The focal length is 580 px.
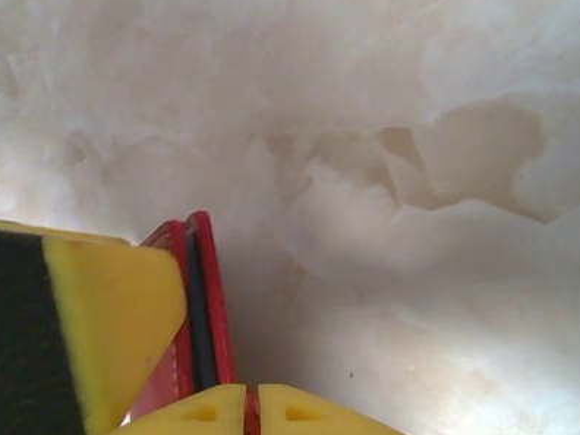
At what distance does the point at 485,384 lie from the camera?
139 millimetres

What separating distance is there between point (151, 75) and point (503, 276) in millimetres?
132

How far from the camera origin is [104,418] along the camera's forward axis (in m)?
0.091

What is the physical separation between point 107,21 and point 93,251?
0.148 m

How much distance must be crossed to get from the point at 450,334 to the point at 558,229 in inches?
1.39

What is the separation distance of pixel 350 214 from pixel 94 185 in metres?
0.108

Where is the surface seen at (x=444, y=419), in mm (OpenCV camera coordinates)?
(37, 49, 144)

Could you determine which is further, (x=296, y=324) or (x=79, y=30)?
(x=79, y=30)

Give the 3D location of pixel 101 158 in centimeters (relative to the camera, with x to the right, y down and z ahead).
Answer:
(-7.1, -2.2, 21.3)

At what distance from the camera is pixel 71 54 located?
0.735 feet

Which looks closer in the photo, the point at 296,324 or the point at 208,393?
the point at 208,393

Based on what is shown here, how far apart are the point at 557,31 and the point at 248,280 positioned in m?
0.105

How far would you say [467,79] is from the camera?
141 mm

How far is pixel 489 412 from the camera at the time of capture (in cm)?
13.9

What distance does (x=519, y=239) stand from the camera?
0.135 meters

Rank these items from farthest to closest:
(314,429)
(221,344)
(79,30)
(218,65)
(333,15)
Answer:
(79,30), (218,65), (333,15), (221,344), (314,429)

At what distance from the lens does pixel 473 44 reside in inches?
5.53

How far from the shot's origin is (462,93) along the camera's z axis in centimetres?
14.2

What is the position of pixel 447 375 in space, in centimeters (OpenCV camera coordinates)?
(3.8, 3.8, 14.4)

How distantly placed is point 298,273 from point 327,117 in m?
0.045

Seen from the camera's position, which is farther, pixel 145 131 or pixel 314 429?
pixel 145 131

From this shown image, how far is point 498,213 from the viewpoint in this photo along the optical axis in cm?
13.8

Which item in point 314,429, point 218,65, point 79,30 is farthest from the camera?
point 79,30
